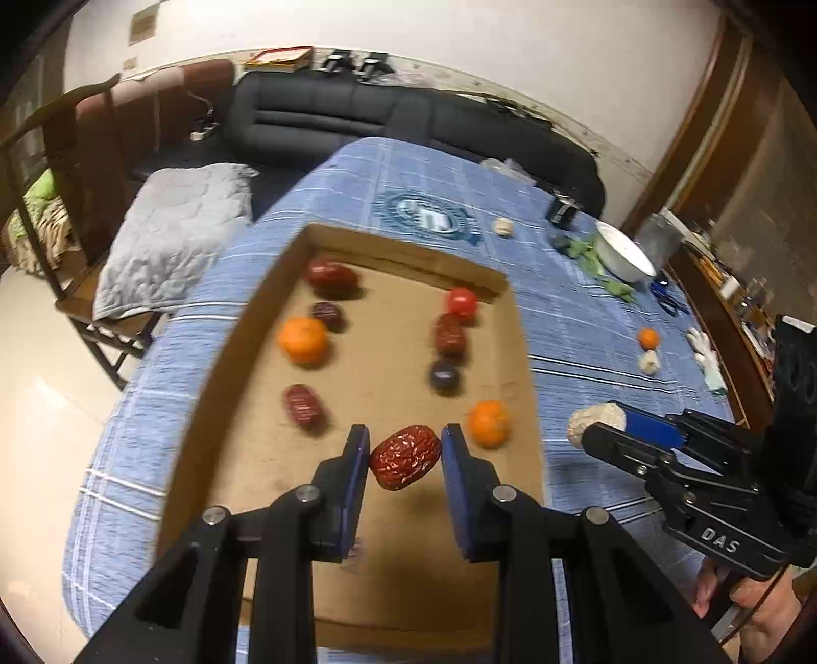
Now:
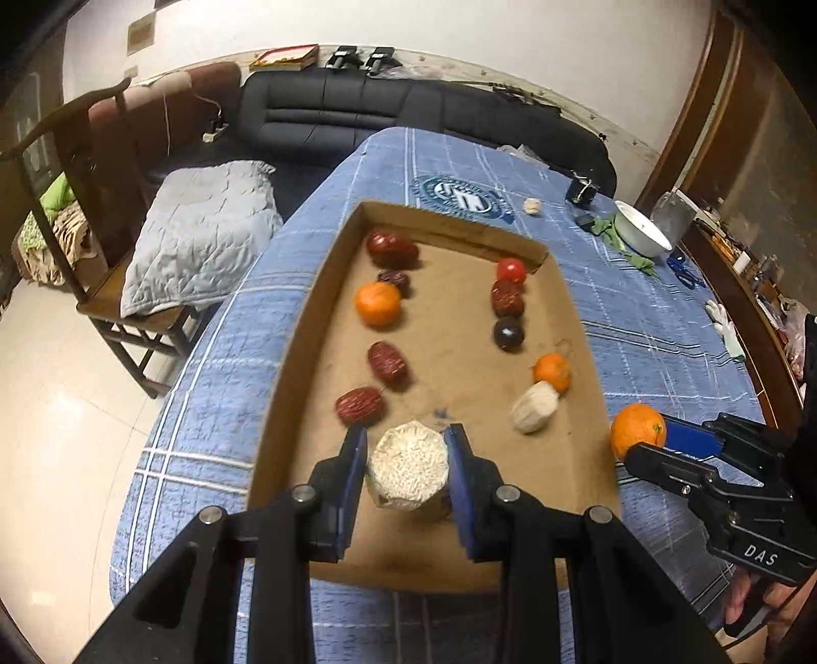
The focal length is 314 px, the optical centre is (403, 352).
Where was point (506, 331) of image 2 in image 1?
[440, 374]
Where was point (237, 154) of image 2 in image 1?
[223, 155]
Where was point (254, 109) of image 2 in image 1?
[244, 109]
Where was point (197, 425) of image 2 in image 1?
[129, 454]
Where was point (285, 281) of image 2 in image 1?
[219, 309]
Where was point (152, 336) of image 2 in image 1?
[125, 339]
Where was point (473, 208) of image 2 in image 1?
[436, 228]
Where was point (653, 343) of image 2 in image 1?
[621, 379]
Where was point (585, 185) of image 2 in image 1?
[565, 205]
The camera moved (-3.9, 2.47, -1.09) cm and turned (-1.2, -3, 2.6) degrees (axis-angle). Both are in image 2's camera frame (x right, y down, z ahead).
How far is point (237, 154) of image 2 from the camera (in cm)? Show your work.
Match in image 1: (223, 155)
Lens distortion: too large to triangulate
Depth by eye ≈ 100.4 cm
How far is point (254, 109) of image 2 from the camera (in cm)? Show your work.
Match in image 1: (244, 109)
Lens distortion: too large to triangulate
Depth by eye ≈ 98.3 cm
